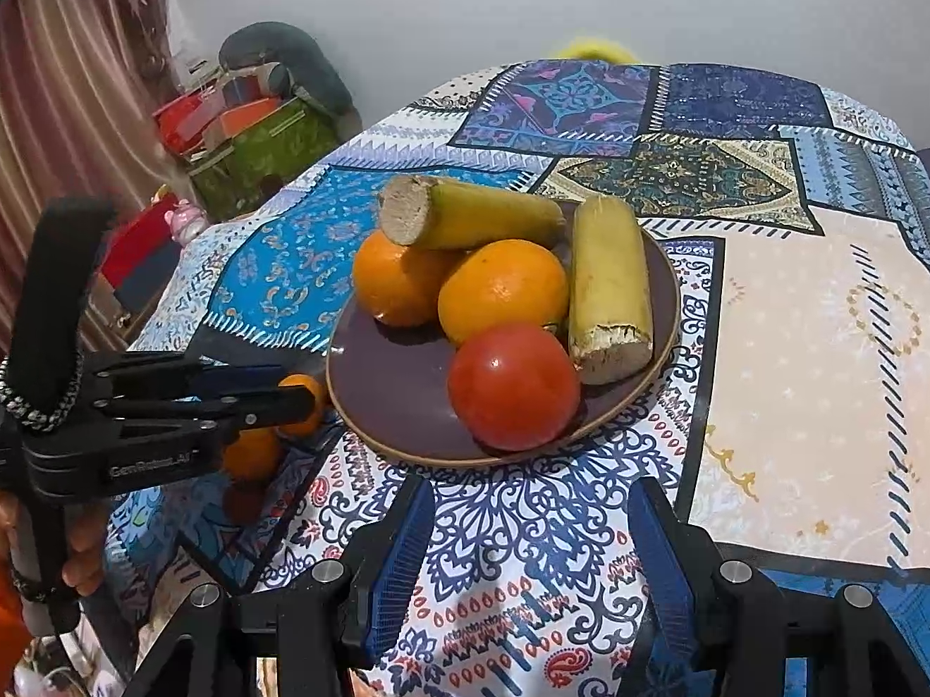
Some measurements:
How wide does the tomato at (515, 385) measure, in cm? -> Close to 4.7 centimeters.
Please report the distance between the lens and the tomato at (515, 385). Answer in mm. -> Somewhere near 152 millimeters.
